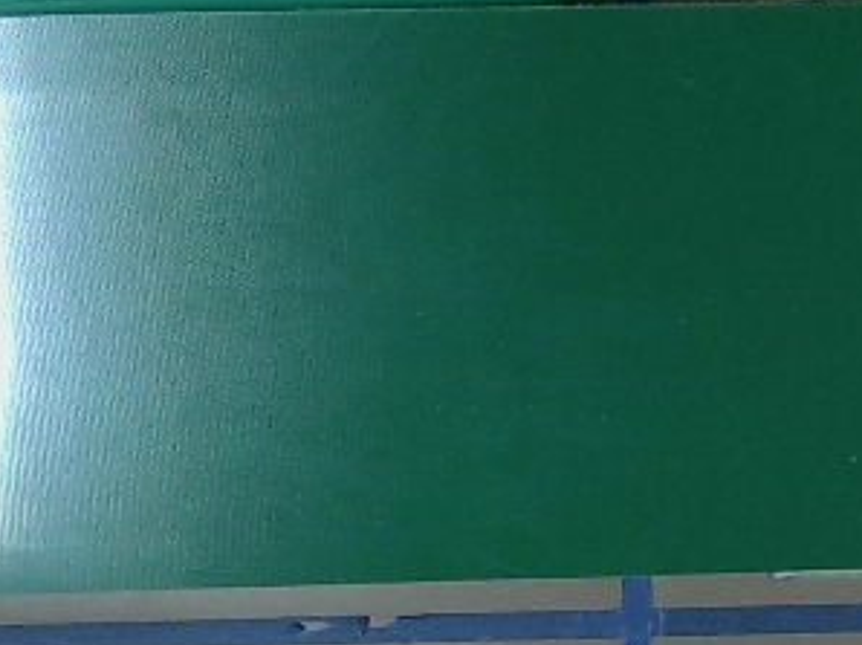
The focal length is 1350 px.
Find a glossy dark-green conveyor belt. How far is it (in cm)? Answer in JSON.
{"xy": [88, 302], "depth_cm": 34.4}
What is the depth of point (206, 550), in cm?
35.8
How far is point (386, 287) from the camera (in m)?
0.346
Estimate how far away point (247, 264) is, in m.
0.344
